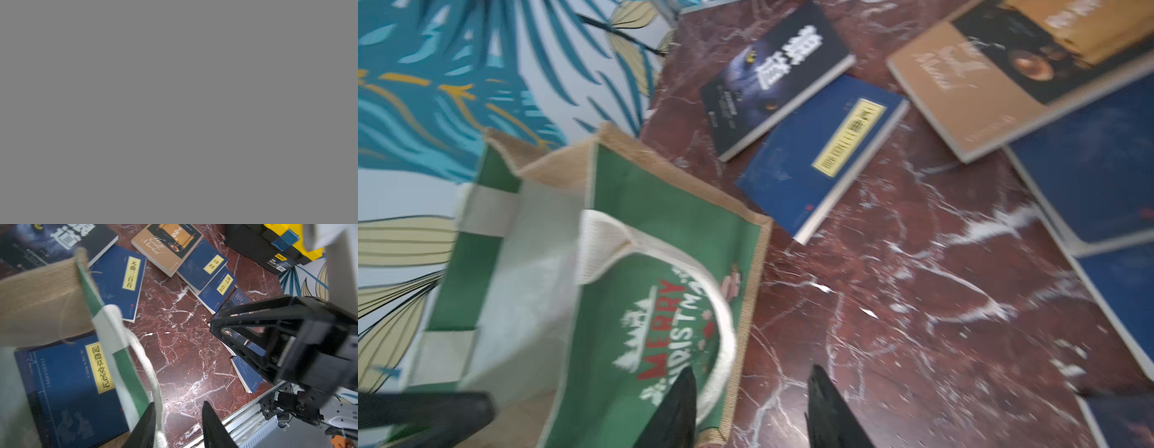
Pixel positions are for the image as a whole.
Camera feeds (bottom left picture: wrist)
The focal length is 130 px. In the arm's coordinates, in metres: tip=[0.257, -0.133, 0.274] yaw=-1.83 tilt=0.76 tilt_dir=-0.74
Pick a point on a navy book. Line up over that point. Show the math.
Navy book: pixel (77, 379)
Where the gripper would land: (139, 374)
Gap right in the image: about -0.119 m
Gap up in the image: about 0.000 m
Image right, in the arm's axes = (cos(yaw), sin(yaw)) = (cos(-1.83), sin(-1.83)) = (-0.256, -0.967)
Image up, in the arm's axes = (-sin(yaw), cos(yaw)) = (0.967, -0.256)
Move = gap right * image right + gap up * image up = -0.119 * (-0.256, -0.967) + 0.000 * (0.967, -0.256) = (0.030, 0.115) m
Goal = tip + move = (0.257, -0.133) + (0.030, 0.115) = (0.287, -0.018) m
Distance to move = sqrt(0.030^2 + 0.115^2) = 0.119 m
Lined up to begin with (within 0.02 m)? 0.119 >= 0.02, so no
